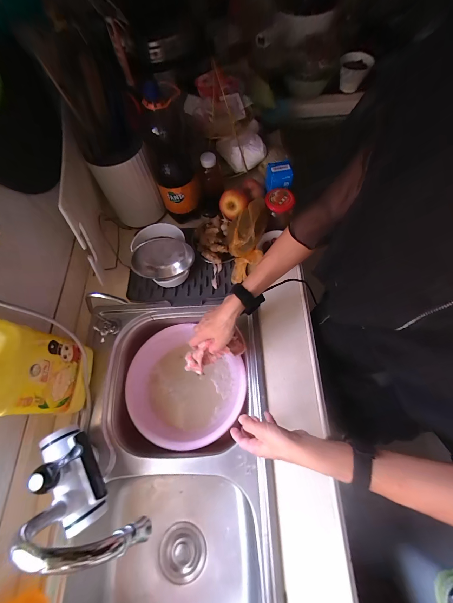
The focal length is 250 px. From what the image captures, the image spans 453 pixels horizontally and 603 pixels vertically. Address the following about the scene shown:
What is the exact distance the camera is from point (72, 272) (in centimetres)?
61.4

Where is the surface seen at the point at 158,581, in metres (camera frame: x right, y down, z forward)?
(-0.163, 0.669, 0.602)

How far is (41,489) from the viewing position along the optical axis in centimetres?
37.9

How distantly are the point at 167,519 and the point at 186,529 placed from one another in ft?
0.171

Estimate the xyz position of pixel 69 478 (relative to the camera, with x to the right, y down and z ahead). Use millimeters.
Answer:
(-263, 296, 422)

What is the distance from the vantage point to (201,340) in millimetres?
505

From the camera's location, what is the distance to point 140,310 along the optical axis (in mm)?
646

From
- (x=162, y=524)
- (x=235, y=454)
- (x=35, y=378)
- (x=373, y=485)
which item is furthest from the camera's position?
(x=162, y=524)

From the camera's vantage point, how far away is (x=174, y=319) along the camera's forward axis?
2.178 feet

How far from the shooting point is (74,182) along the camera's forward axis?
0.563 meters

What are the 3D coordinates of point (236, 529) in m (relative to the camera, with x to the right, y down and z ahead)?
(0.024, 0.557, 0.615)

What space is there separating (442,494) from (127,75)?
95.4 cm

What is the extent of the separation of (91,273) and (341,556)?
2.594ft

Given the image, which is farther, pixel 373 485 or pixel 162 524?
pixel 162 524

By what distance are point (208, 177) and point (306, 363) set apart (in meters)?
0.528

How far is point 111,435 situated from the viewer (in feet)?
1.808

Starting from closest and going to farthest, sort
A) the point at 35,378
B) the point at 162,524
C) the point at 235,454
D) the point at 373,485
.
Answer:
the point at 373,485, the point at 35,378, the point at 235,454, the point at 162,524

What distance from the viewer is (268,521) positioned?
478mm

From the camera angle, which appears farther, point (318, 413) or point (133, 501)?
point (133, 501)

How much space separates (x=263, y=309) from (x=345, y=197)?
339mm

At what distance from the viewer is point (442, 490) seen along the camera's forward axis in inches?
10.89

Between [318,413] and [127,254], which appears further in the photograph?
[127,254]

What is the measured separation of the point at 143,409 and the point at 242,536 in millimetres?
389
